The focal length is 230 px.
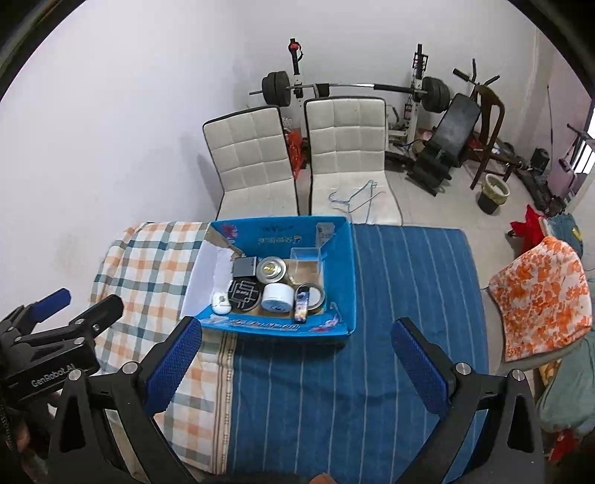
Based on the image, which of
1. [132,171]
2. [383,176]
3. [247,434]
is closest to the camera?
[247,434]

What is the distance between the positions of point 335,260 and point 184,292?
0.413 m

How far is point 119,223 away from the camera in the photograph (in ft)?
2.311

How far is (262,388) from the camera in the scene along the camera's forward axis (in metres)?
0.425

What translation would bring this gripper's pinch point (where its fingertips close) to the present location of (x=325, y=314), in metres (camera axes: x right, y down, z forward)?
(0.059, 0.100, 0.359)

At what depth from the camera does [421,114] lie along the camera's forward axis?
1.624m

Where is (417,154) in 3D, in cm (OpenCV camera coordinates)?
(99.1, -80.0, 160.2)

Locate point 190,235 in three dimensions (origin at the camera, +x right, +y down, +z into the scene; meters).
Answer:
(-0.344, -0.051, 0.685)

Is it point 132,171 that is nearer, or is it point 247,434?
point 247,434

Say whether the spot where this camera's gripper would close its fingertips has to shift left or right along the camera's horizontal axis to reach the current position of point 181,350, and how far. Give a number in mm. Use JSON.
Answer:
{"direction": "left", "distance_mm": 53}

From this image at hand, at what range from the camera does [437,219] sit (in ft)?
4.775

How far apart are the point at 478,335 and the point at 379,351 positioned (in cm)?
26.5

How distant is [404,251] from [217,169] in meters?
1.059

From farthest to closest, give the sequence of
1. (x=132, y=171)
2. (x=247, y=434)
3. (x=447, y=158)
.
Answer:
1. (x=447, y=158)
2. (x=132, y=171)
3. (x=247, y=434)

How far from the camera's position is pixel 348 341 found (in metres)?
0.459

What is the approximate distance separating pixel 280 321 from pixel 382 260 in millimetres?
288

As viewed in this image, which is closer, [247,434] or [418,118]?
[247,434]

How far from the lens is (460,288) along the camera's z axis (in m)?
0.474

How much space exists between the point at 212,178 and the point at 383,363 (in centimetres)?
143.2

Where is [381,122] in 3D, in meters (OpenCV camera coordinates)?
(0.405, -0.620, 0.934)

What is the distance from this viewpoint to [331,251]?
537 mm

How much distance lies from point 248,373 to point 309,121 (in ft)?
3.435

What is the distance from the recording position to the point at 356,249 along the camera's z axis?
1.890 ft

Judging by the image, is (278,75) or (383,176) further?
(278,75)

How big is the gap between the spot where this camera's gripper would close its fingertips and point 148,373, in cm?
8.7

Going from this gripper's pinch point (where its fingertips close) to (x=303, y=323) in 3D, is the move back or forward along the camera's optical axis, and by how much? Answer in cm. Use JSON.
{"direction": "forward", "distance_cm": 33.1}

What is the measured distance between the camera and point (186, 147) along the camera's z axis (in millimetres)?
1086
